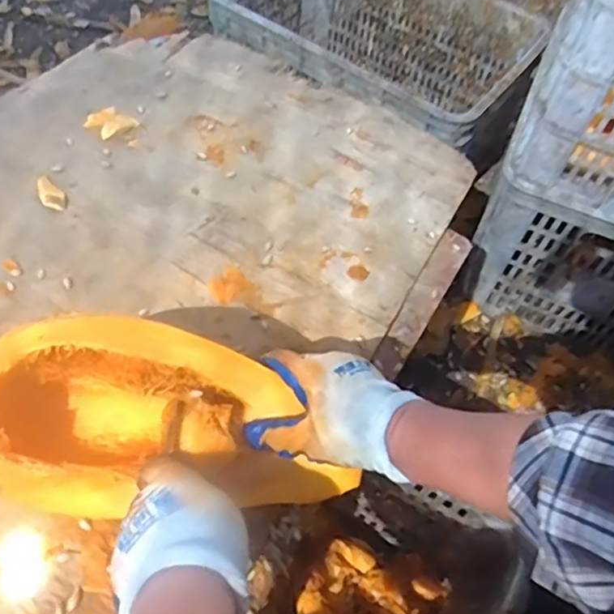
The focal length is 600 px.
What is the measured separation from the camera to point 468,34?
3.813 feet

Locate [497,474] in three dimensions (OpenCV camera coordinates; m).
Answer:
(0.120, 0.105, 0.382)

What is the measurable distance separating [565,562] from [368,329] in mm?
316

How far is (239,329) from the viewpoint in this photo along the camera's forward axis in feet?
1.989

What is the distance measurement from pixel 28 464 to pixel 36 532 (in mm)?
75

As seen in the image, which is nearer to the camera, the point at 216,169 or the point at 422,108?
the point at 216,169

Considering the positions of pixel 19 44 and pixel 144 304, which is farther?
pixel 19 44

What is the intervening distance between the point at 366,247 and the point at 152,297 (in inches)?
9.70

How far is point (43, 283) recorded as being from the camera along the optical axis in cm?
61.7

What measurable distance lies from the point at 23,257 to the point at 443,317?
646 millimetres

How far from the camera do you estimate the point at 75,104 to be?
796mm

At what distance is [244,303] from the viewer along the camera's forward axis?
0.621 m

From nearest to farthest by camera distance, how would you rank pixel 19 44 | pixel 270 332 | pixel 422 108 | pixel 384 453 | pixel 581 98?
1. pixel 384 453
2. pixel 270 332
3. pixel 581 98
4. pixel 422 108
5. pixel 19 44

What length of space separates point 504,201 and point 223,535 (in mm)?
637

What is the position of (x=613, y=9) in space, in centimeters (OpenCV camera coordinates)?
(30.7, -29.8, 58.6)

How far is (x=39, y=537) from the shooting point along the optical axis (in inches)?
18.71

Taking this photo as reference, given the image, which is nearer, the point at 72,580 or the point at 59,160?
the point at 72,580

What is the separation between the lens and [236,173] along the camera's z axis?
724 mm

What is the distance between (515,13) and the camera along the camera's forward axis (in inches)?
41.85

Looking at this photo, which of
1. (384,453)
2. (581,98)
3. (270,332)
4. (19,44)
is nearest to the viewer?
(384,453)

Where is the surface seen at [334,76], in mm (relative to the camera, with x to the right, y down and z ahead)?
(45, -380, 965)

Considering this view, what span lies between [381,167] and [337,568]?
0.486 m

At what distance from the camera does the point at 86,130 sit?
0.759m
